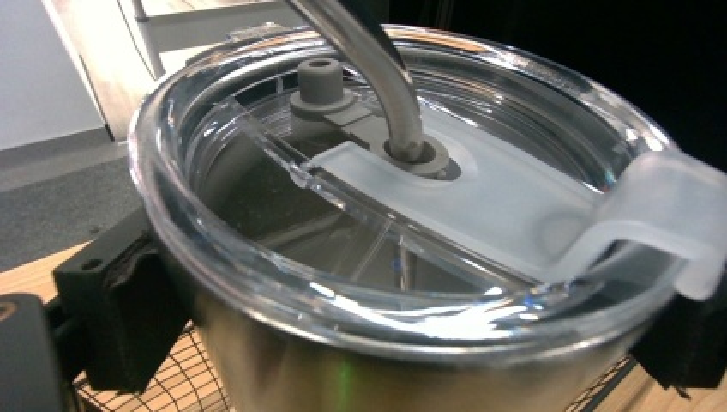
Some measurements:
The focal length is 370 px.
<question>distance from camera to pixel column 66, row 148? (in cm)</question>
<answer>138.2 centimetres</answer>
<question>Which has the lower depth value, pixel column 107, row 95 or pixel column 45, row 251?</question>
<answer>Pixel column 45, row 251</answer>
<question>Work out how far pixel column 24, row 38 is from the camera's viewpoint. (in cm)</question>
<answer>116.8 centimetres</answer>
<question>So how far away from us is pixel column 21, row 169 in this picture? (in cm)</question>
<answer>130.2 centimetres</answer>
